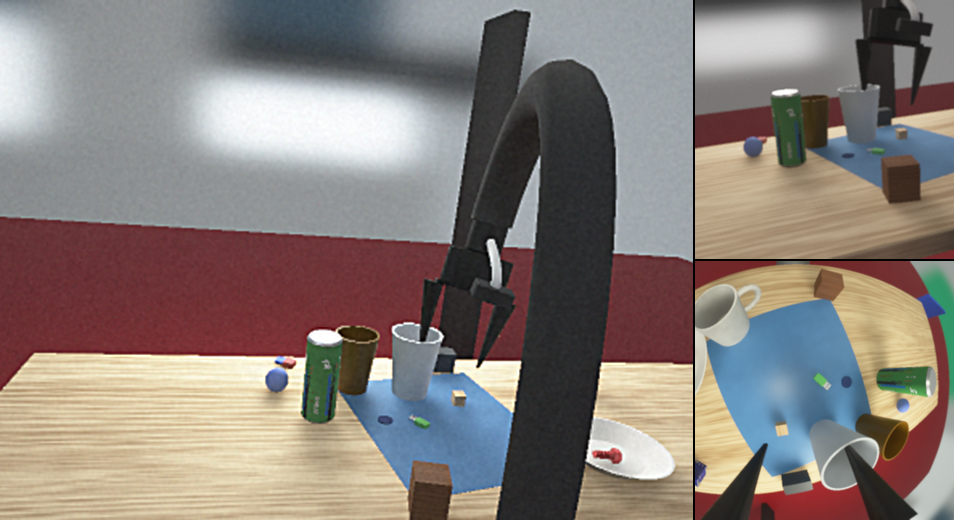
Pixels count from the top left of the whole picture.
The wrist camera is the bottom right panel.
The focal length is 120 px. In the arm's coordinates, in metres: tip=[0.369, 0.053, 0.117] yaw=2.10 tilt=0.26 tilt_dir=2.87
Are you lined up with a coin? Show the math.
Coin: pixel (846, 382)
Where the gripper would land: (796, 423)
Offset right in the picture ~ 0.100 m
Offset up in the picture ~ 0.072 m
Picture right, in the arm's axes = (cos(yaw), sin(yaw)) = (cos(2.10), sin(2.10)) = (-0.505, 0.863)
Picture up, in the arm's axes = (-sin(yaw), cos(yaw)) = (-0.863, -0.505)
Move = offset right * picture right + offset up * picture up = 0.100 * (-0.505, 0.863) + 0.072 * (-0.863, -0.505) = (-0.113, 0.050) m
Target = tip + move = (0.369, 0.053) + (-0.113, 0.050) = (0.256, 0.103) m
Distance to move = sqrt((-0.113)**2 + 0.050**2) = 0.124 m
Lined up (within 0.02 m)? 0.124 >= 0.02, so no
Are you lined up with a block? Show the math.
Block: pixel (781, 428)
Where the gripper would land: (796, 423)
Offset right in the picture ~ -0.028 m
Offset up in the picture ~ -0.001 m
Picture right, in the arm's axes = (cos(yaw), sin(yaw)) = (cos(2.10), sin(2.10)) = (-0.505, 0.863)
Picture up, in the arm's axes = (-sin(yaw), cos(yaw)) = (-0.863, -0.505)
Move = offset right * picture right + offset up * picture up = -0.028 * (-0.505, 0.863) + (-0.001) * (-0.863, -0.505) = (0.015, -0.024) m
Target = tip + move = (0.369, 0.053) + (0.015, -0.024) = (0.384, 0.029) m
Distance to move = sqrt(0.015**2 + (-0.024)**2) = 0.028 m
Lined up (within 0.02 m)? 0.028 >= 0.02, so no
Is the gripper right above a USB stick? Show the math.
USB stick: pixel (822, 381)
Where the gripper would land: (796, 423)
Offset right in the picture ~ 0.047 m
Offset up in the picture ~ 0.076 m
Picture right, in the arm's axes = (cos(yaw), sin(yaw)) = (cos(2.10), sin(2.10)) = (-0.505, 0.863)
Picture up, in the arm's axes = (-sin(yaw), cos(yaw)) = (-0.863, -0.505)
Move = offset right * picture right + offset up * picture up = 0.047 * (-0.505, 0.863) + 0.076 * (-0.863, -0.505) = (-0.089, 0.002) m
Target = tip + move = (0.369, 0.053) + (-0.089, 0.002) = (0.280, 0.055) m
Distance to move = sqrt((-0.089)**2 + 0.002**2) = 0.089 m
Lined up (within 0.02 m)? 0.089 >= 0.02, so no
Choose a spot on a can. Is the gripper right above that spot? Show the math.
Can: pixel (908, 380)
Where the gripper would land: (796, 423)
Offset right in the picture ~ 0.181 m
Offset up in the picture ~ 0.078 m
Picture right, in the arm's axes = (cos(yaw), sin(yaw)) = (cos(2.10), sin(2.10)) = (-0.505, 0.863)
Picture up, in the arm's axes = (-sin(yaw), cos(yaw)) = (-0.863, -0.505)
Move = offset right * picture right + offset up * picture up = 0.181 * (-0.505, 0.863) + 0.078 * (-0.863, -0.505) = (-0.159, 0.117) m
Target = tip + move = (0.369, 0.053) + (-0.159, 0.117) = (0.210, 0.170) m
Distance to move = sqrt((-0.159)**2 + 0.117**2) = 0.197 m
Lined up (within 0.02 m)? 0.197 >= 0.02, so no
